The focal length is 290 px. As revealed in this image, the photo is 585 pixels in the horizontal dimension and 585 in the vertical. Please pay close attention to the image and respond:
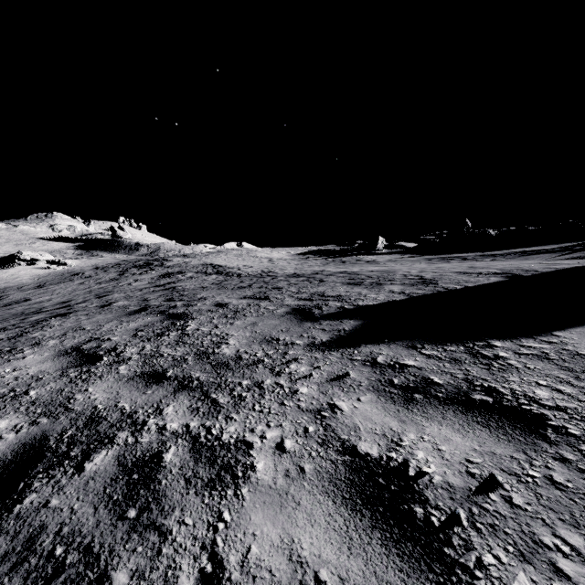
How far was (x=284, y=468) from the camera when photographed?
1503 mm

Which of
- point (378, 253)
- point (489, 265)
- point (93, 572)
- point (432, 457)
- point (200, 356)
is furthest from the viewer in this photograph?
point (378, 253)

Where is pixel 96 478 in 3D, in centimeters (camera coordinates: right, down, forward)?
(-102, 97, 153)

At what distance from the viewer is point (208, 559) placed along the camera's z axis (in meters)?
1.07

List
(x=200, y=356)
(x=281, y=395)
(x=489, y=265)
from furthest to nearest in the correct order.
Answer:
(x=489, y=265) → (x=200, y=356) → (x=281, y=395)

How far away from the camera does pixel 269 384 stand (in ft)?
8.14

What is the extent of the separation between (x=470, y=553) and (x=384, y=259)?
32956 millimetres

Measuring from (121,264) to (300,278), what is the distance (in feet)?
76.5

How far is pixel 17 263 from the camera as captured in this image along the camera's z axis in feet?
80.0

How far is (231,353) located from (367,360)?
151 centimetres

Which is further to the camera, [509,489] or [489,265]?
[489,265]

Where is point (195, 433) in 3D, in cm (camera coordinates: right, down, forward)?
(-62, 90, 186)

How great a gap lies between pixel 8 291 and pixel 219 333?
67.7 feet

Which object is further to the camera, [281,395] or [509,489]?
[281,395]

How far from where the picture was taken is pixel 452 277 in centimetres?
848

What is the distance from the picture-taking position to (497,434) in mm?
1636

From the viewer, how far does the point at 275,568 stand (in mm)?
1028

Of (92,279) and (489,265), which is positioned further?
(92,279)

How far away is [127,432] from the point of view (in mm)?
1924

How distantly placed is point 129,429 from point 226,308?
4.28 metres

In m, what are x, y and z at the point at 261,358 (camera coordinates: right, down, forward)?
(-0.32, 0.70, 3.10)

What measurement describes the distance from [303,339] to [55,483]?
8.39 feet

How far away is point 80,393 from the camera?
8.46 feet
